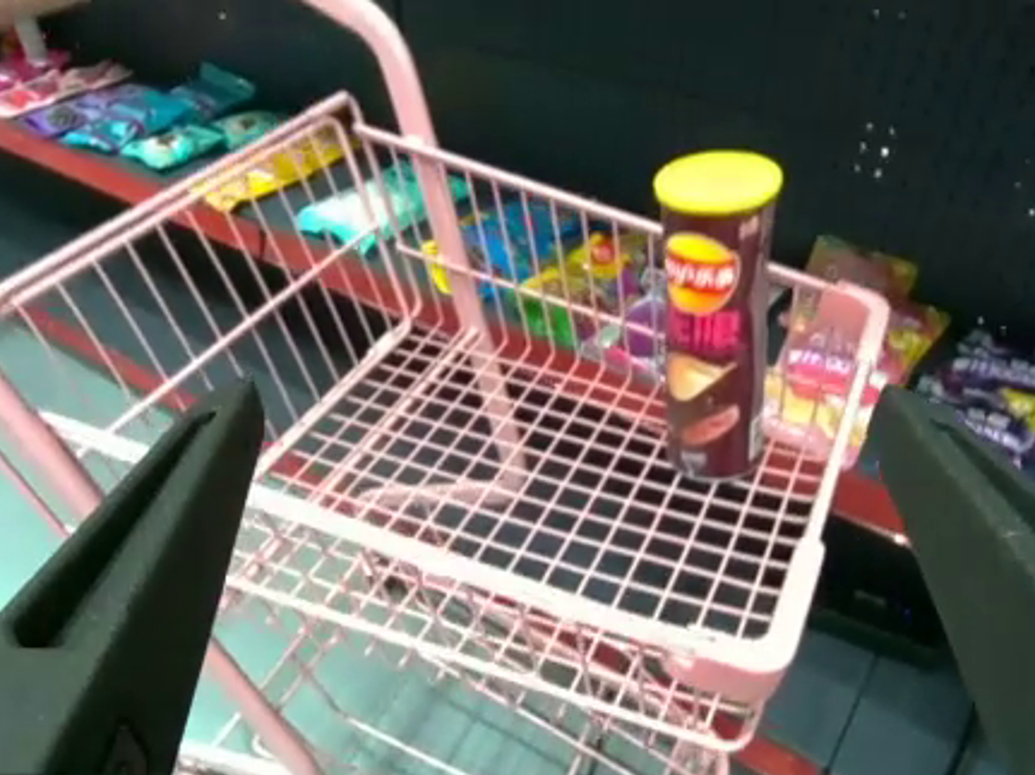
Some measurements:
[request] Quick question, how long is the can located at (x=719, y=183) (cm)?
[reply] 20.9 centimetres
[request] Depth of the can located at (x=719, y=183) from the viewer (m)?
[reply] 0.432 metres
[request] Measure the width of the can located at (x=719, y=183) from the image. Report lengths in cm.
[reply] 5.9 centimetres
